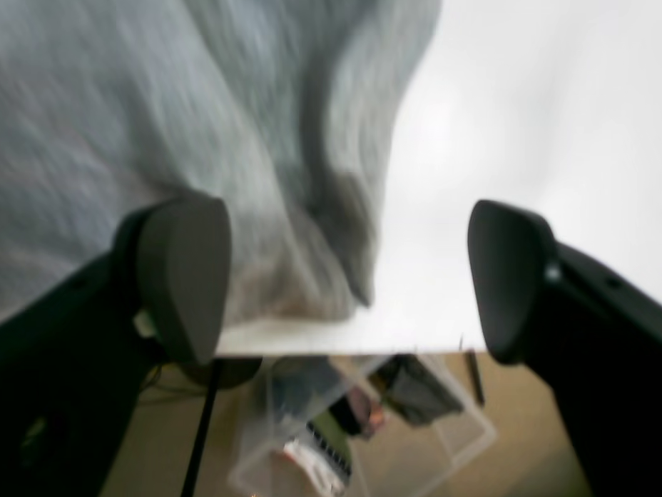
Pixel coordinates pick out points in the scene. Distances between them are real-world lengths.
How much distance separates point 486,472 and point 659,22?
143.3cm

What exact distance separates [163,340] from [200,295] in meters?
0.01

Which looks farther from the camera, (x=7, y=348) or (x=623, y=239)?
(x=623, y=239)

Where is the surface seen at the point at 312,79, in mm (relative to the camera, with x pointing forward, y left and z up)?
(146, 7, 63)

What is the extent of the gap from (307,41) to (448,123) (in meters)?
0.07

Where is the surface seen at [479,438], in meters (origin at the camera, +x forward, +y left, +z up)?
(0.882, -0.340, -0.433)

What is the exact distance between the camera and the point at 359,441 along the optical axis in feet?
3.56

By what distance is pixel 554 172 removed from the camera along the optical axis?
0.19 m

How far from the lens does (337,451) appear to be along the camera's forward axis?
3.267 feet

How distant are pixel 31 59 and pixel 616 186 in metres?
0.27

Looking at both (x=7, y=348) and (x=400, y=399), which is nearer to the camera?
(x=7, y=348)

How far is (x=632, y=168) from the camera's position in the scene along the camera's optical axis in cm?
19.8

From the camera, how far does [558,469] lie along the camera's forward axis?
132.6 cm

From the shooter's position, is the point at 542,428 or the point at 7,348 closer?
the point at 7,348

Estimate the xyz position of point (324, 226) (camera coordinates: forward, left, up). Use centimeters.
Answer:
(16.7, 0.2, 0.9)

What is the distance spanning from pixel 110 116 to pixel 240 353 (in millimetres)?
117

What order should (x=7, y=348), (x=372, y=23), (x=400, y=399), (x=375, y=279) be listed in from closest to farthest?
1. (x=7, y=348)
2. (x=372, y=23)
3. (x=375, y=279)
4. (x=400, y=399)

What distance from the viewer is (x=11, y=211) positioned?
0.15m

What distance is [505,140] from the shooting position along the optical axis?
183 millimetres

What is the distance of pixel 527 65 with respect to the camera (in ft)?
0.57

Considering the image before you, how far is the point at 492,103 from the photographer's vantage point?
0.579 feet

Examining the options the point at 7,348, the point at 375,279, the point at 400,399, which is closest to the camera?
the point at 7,348

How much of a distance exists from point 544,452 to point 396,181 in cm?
149.2
